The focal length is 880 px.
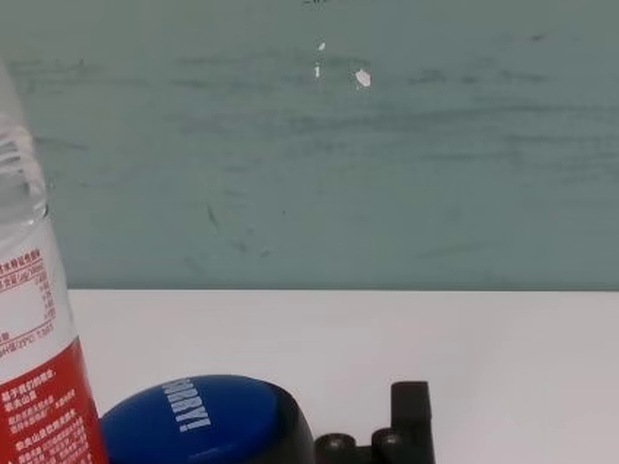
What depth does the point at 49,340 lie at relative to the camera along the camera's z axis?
0.768 ft

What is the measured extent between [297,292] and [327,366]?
0.366 ft

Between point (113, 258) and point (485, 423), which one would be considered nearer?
point (485, 423)

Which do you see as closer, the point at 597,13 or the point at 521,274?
the point at 597,13

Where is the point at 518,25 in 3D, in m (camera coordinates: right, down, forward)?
(0.106, -0.105, 0.449)

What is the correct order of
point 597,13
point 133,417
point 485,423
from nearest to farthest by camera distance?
point 133,417, point 485,423, point 597,13

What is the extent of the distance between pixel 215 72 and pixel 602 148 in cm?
21.9

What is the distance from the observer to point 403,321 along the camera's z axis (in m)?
0.47

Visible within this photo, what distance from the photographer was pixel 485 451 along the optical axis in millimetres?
335

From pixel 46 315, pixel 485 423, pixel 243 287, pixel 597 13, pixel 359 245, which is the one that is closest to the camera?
pixel 46 315

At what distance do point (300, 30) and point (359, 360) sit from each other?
0.18m

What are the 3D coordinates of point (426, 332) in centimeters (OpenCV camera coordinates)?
(6.0, 5.2, 45.0)

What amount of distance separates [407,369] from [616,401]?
99 mm

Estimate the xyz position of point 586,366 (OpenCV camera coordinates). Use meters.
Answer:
(0.125, 0.061, 0.391)

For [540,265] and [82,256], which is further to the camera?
[82,256]

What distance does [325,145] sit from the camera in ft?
1.66

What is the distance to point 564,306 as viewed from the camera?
46.1 cm

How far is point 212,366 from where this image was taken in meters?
0.45

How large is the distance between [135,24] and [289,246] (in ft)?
0.50

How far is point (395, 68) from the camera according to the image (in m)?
0.48

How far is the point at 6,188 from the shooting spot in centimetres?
22.3

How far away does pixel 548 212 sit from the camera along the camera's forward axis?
1.551 feet

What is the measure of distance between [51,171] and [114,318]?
109 mm
